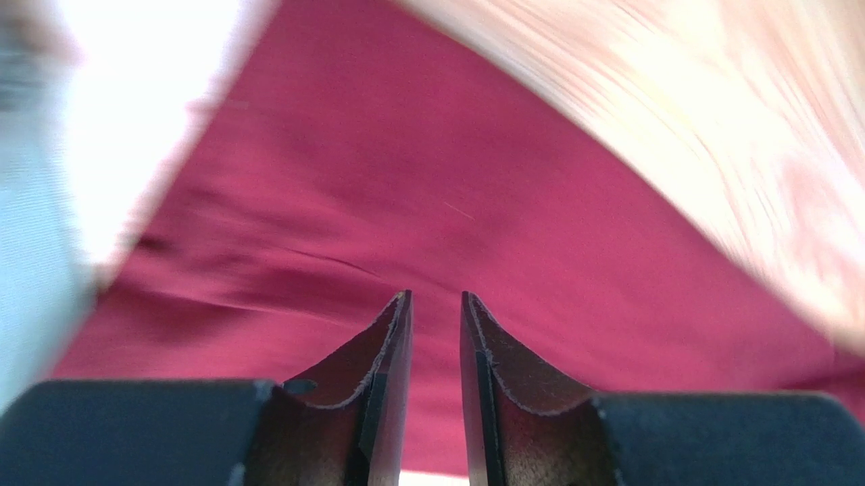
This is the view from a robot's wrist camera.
The gripper tips — how far from the red cloth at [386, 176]? A rough figure will do. 6 cm
